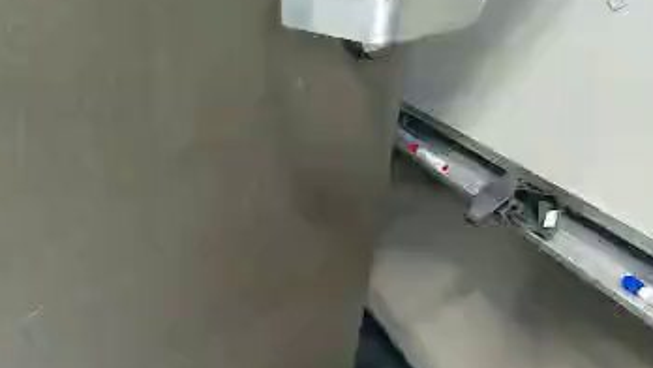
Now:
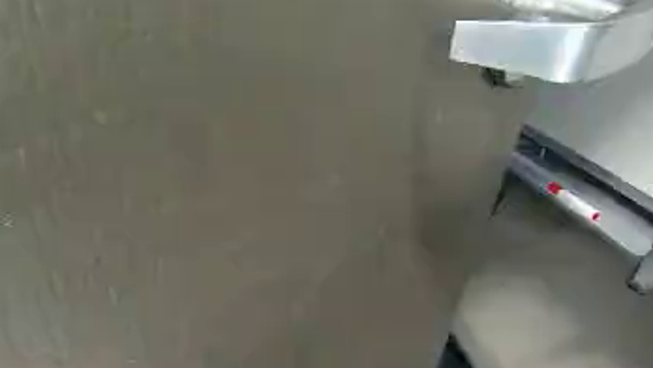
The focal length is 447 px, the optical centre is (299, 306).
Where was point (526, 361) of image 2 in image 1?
[419, 310]
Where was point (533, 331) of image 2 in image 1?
[423, 282]
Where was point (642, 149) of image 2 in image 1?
[475, 106]
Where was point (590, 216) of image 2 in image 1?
[440, 168]
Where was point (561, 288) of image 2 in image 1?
[440, 240]
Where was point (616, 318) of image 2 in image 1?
[482, 259]
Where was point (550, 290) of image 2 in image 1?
[432, 243]
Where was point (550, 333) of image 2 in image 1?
[435, 282]
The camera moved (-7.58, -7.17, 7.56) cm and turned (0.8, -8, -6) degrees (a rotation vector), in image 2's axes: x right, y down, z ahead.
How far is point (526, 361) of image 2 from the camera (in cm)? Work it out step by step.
In image 1: (419, 310)
Lens distortion: small
With the camera's turn undone = (419, 310) rotated by (-0.8, 8, 6) degrees = (487, 333)
Shift in x = 487 − 526 = -39 px
Pixels from centre = 487 − 299 = 188 px
Depth = (focal length × move right − pixels from centre × move ahead) / shift = (447 × (-7.58) − 188 × 7.56) / (-39) = (-3388.26 − 1421.28) / (-39) = -4809.54 / (-39) = 123.3 cm
